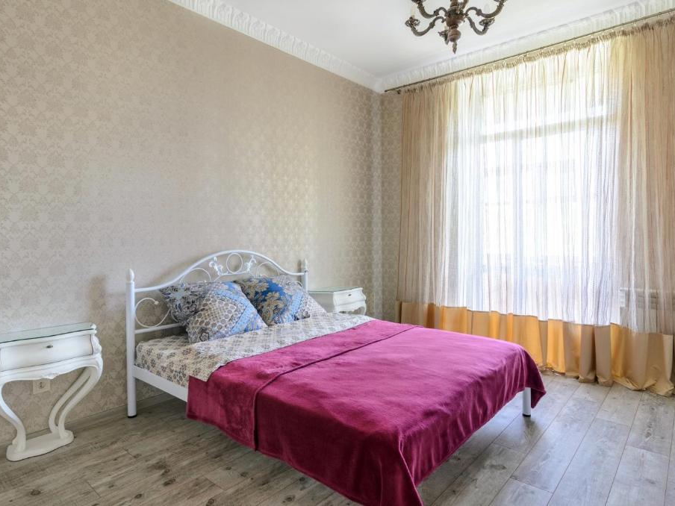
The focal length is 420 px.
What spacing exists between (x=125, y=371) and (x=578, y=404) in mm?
3225

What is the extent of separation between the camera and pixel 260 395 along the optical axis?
6.49 feet

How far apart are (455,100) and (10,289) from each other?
4.03 meters

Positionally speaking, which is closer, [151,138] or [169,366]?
[169,366]

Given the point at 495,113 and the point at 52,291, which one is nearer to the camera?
the point at 52,291

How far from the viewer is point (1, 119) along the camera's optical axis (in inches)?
94.4

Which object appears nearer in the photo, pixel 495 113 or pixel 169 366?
pixel 169 366

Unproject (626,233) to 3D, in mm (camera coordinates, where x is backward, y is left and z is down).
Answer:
(-3337, -2299, -152)

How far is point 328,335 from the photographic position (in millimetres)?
2977

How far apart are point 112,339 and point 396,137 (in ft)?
11.7

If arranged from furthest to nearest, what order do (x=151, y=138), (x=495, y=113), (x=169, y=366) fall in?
(x=495, y=113) > (x=151, y=138) > (x=169, y=366)

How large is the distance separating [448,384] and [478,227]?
8.06ft

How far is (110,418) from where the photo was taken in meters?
2.82

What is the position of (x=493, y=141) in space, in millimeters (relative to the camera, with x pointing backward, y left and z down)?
(-4097, -1520, -1090)

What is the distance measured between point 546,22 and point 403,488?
3.84 m

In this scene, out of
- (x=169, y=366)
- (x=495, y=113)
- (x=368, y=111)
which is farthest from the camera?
(x=368, y=111)

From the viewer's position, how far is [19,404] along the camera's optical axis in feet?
8.11

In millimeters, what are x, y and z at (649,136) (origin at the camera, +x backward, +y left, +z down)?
(-3224, -2406, -900)

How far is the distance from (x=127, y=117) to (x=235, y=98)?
94 centimetres

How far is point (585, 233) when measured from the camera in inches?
139

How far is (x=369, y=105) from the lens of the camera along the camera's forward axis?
4.94 metres

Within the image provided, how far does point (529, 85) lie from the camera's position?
12.6 ft

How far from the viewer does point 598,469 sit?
2.19m
